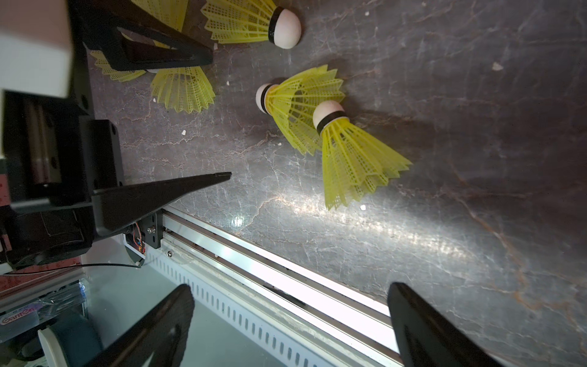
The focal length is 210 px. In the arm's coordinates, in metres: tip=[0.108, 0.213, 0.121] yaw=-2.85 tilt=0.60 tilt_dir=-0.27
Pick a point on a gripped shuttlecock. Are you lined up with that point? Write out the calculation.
Gripped shuttlecock: pixel (241, 20)
Going straight down, the gripper lands at: (352, 220)
Offset right in the image ≈ -0.093 m
Offset up in the image ≈ 0.161 m
Image right, in the arm's axes = (cos(yaw), sin(yaw)) = (cos(-2.85), sin(-2.85)) = (-0.958, -0.287)
Image up, in the arm's axes = (-sin(yaw), cos(yaw)) = (0.287, -0.958)
Move = offset right × image right + offset up × image up = -0.093 × (-0.958, -0.287) + 0.161 × (0.287, -0.958) = (0.135, -0.128) m
New position = tip + move = (0.108, 0.213) + (0.135, -0.128) = (0.243, 0.085) m
Length of the move = √(0.135² + (-0.128)²) = 0.186 m
Lined up (within 0.02 m)? 0.186 ≥ 0.02, so no
